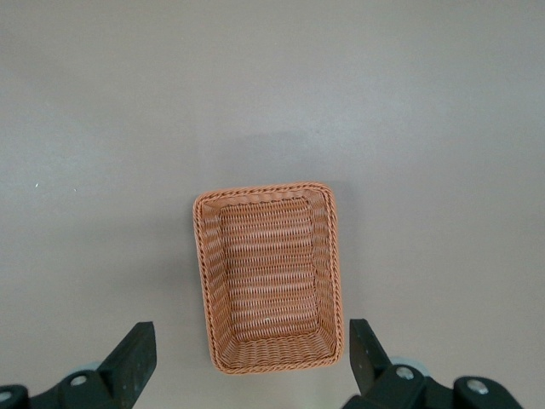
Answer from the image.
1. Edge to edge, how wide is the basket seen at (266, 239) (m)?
Around 0.242 m
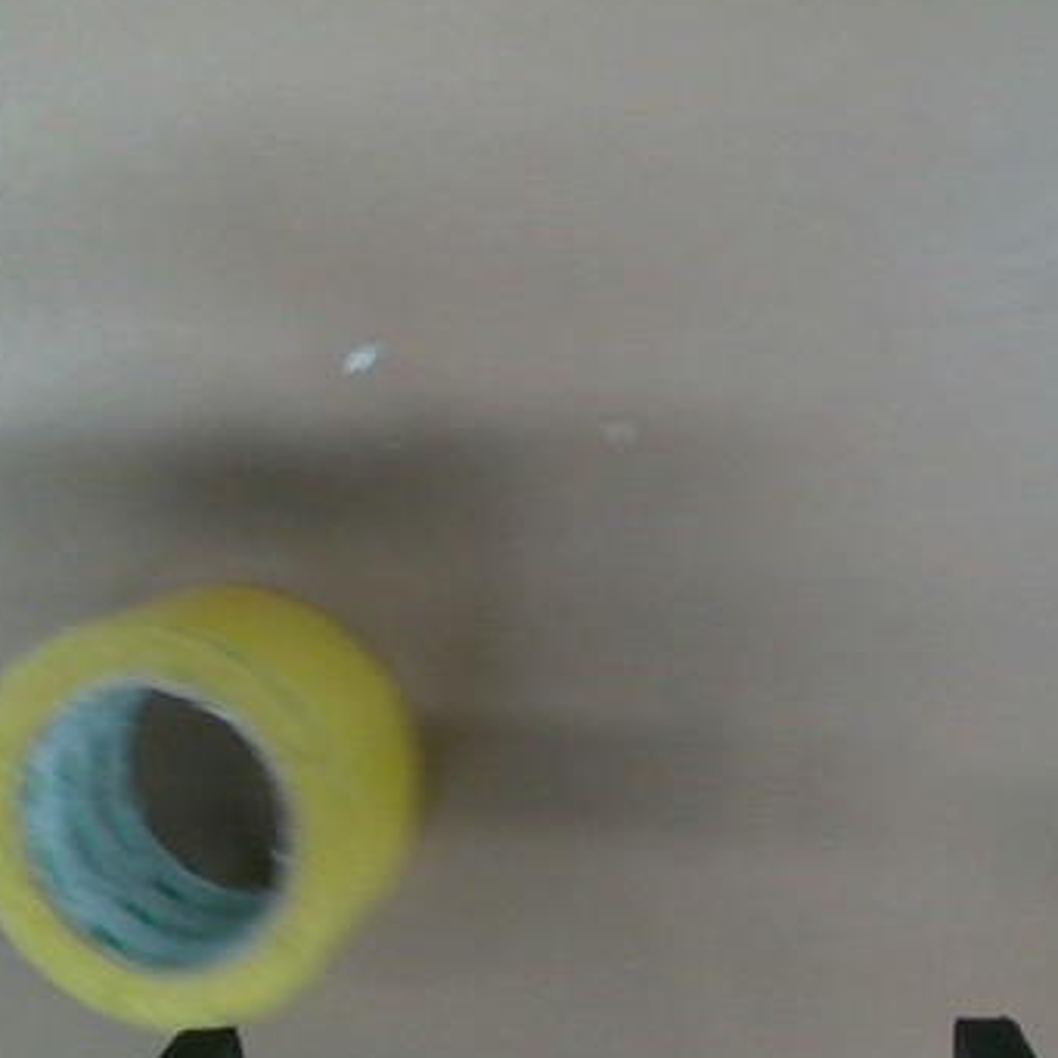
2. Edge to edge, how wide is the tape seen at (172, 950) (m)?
Around 0.114 m
